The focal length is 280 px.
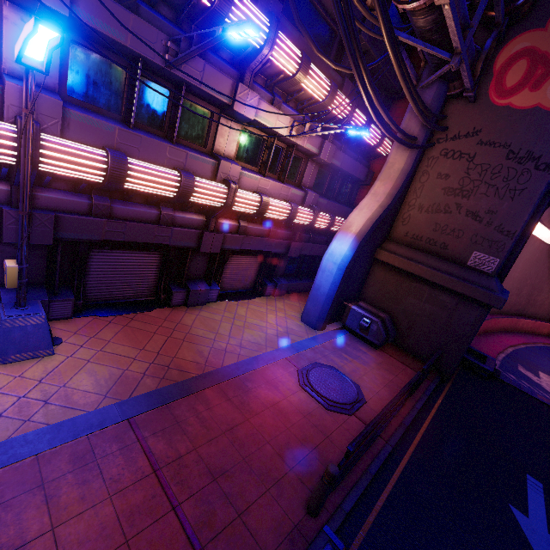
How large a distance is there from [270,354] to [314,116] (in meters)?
9.87

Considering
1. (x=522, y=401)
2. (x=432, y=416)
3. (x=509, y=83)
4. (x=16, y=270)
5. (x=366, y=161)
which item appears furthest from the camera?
(x=366, y=161)

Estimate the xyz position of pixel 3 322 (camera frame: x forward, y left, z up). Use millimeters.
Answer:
(5656, 5594, -981)

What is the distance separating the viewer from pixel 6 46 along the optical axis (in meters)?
5.32

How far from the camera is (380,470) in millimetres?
6465

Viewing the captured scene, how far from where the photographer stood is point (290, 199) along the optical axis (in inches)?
481

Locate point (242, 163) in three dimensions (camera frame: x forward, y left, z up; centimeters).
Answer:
(1031, 121, 417)

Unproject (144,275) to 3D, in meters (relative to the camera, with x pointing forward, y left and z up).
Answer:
(9.48, 4.49, -0.01)

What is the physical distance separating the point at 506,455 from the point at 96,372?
11.8 meters

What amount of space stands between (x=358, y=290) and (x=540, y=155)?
27.7 ft

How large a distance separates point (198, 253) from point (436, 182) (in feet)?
35.4

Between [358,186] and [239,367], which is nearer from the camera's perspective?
[239,367]

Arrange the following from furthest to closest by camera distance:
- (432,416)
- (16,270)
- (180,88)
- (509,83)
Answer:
(509,83)
(432,416)
(180,88)
(16,270)

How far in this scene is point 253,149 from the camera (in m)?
10.6

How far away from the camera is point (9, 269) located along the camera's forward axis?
551 cm

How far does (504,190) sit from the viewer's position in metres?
10.7

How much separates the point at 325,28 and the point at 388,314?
11.9 m

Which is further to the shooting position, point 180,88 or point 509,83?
point 509,83

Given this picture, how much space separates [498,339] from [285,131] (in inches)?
840

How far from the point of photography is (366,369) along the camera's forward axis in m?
10.2

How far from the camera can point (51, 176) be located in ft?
19.9

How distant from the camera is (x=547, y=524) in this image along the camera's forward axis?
6477 mm

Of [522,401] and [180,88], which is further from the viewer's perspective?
[522,401]
